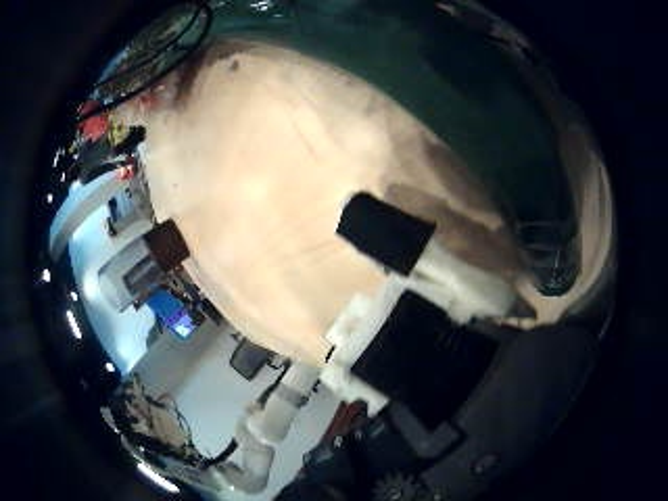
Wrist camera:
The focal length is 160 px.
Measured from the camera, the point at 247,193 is 10.7 cm away.
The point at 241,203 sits 11.6 cm from the camera.
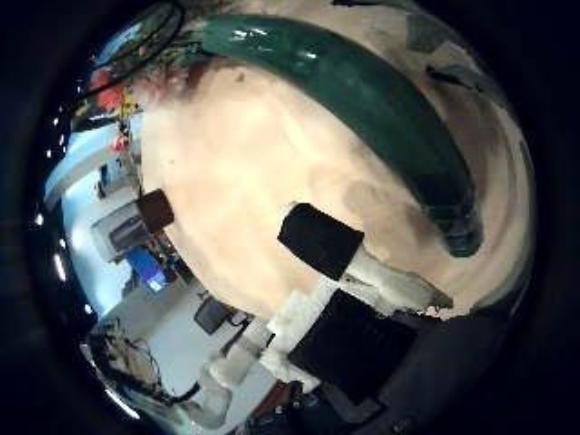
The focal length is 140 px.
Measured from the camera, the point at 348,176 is 9.0 cm away.
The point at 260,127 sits 10.3 cm from the camera.
